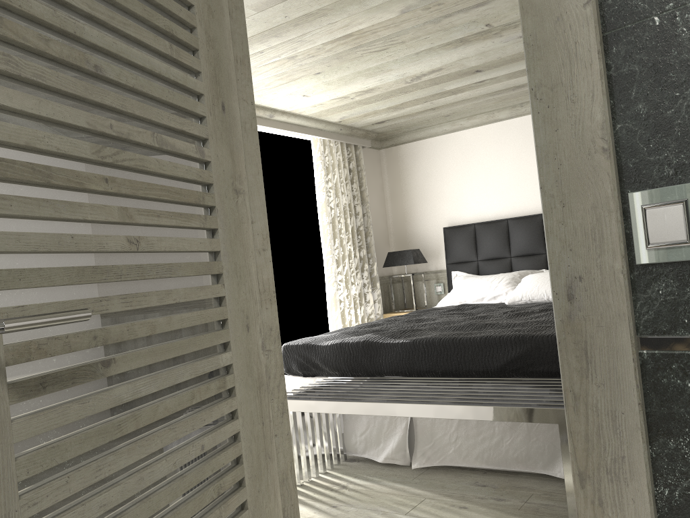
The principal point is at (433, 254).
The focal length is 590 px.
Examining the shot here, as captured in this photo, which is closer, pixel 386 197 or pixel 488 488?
pixel 488 488

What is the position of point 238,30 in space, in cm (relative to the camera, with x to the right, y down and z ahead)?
(-65, -75, 198)

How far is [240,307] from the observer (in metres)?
1.79

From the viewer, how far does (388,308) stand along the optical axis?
23.3 feet

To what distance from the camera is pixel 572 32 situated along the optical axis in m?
1.09

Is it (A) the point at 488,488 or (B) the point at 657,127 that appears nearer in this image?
(B) the point at 657,127

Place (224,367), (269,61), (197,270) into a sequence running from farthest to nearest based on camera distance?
(269,61)
(224,367)
(197,270)

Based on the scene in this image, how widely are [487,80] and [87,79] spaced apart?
4.27 metres

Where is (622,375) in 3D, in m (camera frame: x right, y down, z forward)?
(0.34, 0.22, 1.07)

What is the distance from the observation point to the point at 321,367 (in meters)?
4.07

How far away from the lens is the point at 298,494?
11.2 ft

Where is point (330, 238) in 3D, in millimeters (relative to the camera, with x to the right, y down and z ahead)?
(-1066, -168, 6104)

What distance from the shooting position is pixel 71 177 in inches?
46.9

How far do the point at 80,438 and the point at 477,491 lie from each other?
240 centimetres

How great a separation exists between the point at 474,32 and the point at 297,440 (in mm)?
2915

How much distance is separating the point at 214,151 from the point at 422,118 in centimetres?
475

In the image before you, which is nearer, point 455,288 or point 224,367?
point 224,367

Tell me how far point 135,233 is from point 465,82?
13.8 ft

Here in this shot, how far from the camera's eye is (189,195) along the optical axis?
62.5 inches

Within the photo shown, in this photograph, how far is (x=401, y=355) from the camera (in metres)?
3.73

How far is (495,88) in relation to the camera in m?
5.49

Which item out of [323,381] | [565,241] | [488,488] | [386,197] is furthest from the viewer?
[386,197]

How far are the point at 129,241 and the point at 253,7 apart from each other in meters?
2.43
